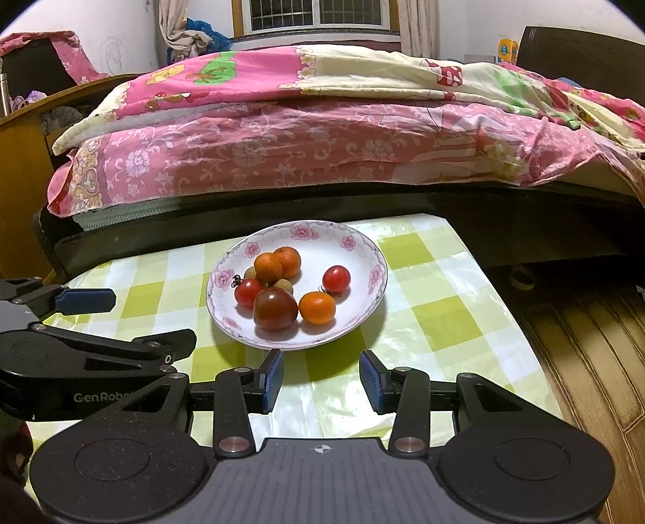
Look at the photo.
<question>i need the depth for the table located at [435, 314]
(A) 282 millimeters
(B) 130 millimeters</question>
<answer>(A) 282 millimeters</answer>
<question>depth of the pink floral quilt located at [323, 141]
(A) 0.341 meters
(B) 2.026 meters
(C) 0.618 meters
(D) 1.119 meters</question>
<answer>(A) 0.341 meters</answer>
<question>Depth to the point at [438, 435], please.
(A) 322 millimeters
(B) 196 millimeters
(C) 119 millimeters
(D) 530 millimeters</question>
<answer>(B) 196 millimeters</answer>
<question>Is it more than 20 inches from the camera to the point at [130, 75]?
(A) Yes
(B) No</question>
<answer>(A) Yes</answer>
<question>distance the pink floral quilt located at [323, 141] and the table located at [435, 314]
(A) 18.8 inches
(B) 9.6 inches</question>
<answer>(B) 9.6 inches</answer>
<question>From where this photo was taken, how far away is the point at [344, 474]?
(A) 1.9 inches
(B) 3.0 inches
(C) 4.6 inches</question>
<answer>(A) 1.9 inches</answer>
